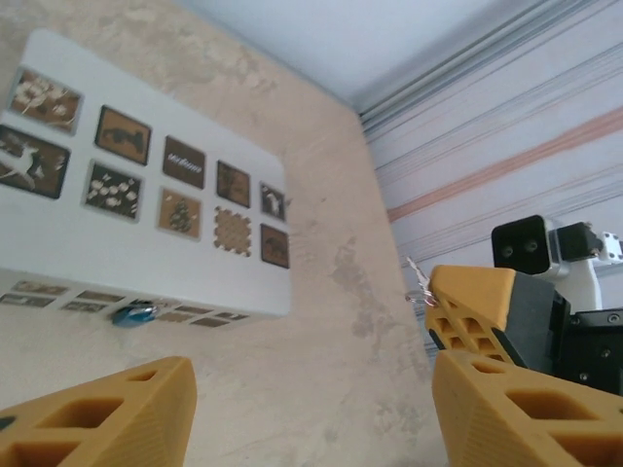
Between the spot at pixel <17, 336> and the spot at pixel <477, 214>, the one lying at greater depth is the spot at pixel <477, 214>.
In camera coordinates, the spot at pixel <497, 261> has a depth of 275 millimetres.
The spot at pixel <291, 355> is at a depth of 450 millimetres.
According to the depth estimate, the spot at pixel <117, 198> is 261 millimetres from the camera.
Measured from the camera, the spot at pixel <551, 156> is 677 millimetres away.
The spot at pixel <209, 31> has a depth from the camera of 552 millimetres.
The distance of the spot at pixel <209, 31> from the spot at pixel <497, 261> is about 505 millimetres.
